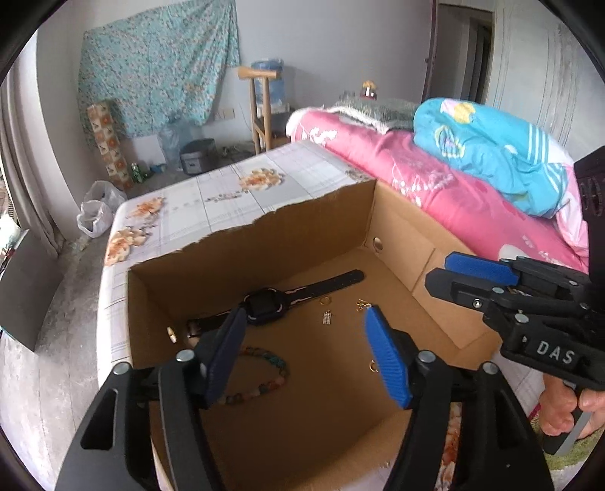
1. How far from the camera would you say the tiny silver charm at column 327, row 317 is?
26.5 centimetres
2. How far from the camera would you say the small pale oval bead at column 171, row 334 is?
21.8 centimetres
3. How far from the camera would you say the spot at pixel column 266, row 290 is?
27.4 centimetres
4. How far from the camera would you say the open brown cardboard box at column 397, row 234 is?
26.9 centimetres
